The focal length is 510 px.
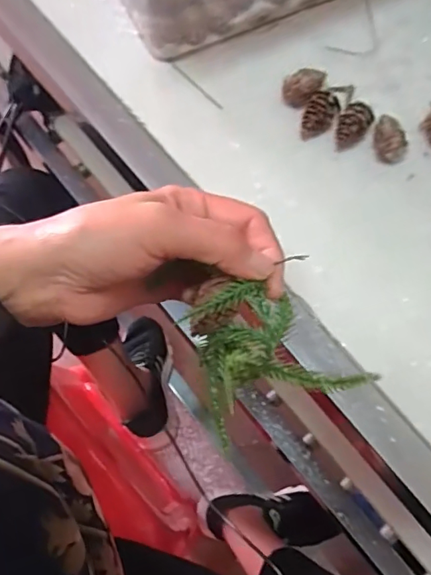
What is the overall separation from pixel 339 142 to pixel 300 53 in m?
0.082

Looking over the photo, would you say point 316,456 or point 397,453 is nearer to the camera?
point 397,453

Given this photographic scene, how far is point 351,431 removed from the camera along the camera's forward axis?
345mm

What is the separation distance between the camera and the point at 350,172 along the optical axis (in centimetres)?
40.3

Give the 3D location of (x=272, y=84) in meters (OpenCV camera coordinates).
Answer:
(0.042, -0.154, 0.413)

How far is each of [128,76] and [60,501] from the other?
0.326 m

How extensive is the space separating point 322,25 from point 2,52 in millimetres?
447

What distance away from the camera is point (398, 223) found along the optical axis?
0.392 metres

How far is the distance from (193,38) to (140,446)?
646 millimetres

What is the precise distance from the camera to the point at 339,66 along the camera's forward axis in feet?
1.411

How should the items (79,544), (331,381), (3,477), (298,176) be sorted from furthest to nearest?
(298,176), (79,544), (3,477), (331,381)

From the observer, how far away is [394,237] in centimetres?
38.8

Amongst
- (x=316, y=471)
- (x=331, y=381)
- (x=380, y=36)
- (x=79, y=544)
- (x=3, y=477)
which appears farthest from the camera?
(x=316, y=471)

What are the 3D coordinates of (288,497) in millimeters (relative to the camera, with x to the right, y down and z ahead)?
(122, 362, 853)

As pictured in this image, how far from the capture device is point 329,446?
55.2 centimetres

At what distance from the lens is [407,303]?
0.370 meters

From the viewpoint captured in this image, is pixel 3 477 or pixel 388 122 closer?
pixel 3 477

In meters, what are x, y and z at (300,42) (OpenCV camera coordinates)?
(0.064, -0.193, 0.433)

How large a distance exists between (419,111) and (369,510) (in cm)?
38.4

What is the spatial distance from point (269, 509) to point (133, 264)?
2.288 ft

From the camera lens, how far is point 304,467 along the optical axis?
52.7 cm

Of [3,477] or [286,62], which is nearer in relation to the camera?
[3,477]

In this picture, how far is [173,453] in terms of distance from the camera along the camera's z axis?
3.399 ft
